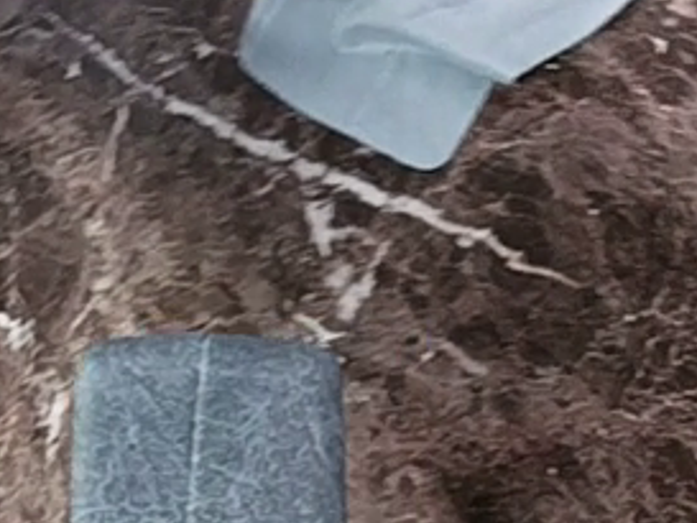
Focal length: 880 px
Order the surface at (x=570, y=238) and the surface at (x=246, y=501) by distance to the camera: which is closest? Format: JSON
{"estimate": "surface at (x=246, y=501)"}
Does the camera see the surface at (x=499, y=274) at a greater distance than the surface at (x=320, y=77)? Format: JSON
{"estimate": false}
Depth to the surface at (x=504, y=409), please. I need it in millimetres. Format: JSON
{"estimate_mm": 242}
The surface at (x=598, y=409) from the surface at (x=246, y=501), distance in millimetres? Format: JSON
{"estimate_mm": 161}
Based on this photo, what's the distance between the surface at (x=499, y=274) and the surface at (x=570, y=238) in millimetres? Format: JSON
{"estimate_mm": 23}
Estimate the camera's range to the surface at (x=598, y=409). I need it in millimetres. Format: JSON
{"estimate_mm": 230}
Could you estimate how far the surface at (x=552, y=271) is from the camera in millimetres? Format: JSON
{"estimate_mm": 247}
Based on this photo, what's the distance between the surface at (x=552, y=271) and the surface at (x=320, y=77) in millimetres? Format: JSON
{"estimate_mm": 108}
